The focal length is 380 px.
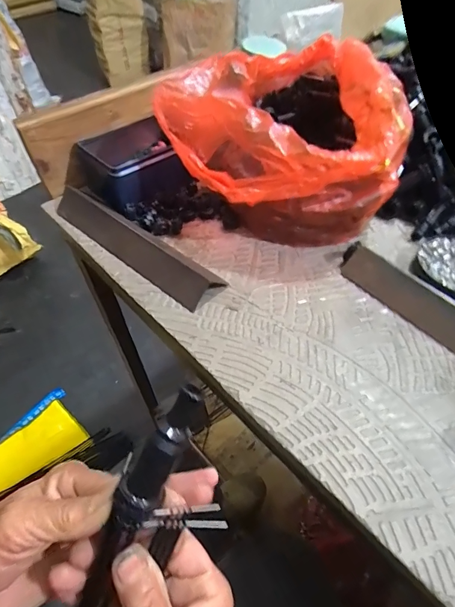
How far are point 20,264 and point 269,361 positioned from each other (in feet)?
5.29

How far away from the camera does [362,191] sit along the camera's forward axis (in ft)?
1.27

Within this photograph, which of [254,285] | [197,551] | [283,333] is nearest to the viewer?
[197,551]

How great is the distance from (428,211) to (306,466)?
0.34 metres

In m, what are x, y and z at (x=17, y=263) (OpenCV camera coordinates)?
(-0.888, -0.169, 1.585)

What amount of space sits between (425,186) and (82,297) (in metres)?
1.31

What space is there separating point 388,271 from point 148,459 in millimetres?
289

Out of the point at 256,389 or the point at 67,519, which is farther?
the point at 256,389

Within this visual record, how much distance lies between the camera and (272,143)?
338 mm

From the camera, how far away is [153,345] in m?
1.26

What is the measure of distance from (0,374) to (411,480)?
4.521 feet

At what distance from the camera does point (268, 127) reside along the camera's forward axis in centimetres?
34.0

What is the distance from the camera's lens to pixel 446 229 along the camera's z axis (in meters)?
0.43

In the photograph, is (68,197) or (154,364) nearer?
(68,197)

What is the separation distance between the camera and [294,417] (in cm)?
29.0

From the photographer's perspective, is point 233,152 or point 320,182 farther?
point 233,152

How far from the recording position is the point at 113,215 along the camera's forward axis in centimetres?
42.8

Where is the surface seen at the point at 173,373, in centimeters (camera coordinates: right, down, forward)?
(-18.4, 23.7, 127.1)

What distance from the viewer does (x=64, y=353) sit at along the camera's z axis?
4.339 ft

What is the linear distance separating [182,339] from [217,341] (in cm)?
3.2

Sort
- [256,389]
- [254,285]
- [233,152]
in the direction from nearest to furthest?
[256,389] → [254,285] → [233,152]

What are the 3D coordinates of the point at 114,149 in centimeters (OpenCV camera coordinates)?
(-15.3, -20.9, 50.8)

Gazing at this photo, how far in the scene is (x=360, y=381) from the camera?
1.024 feet
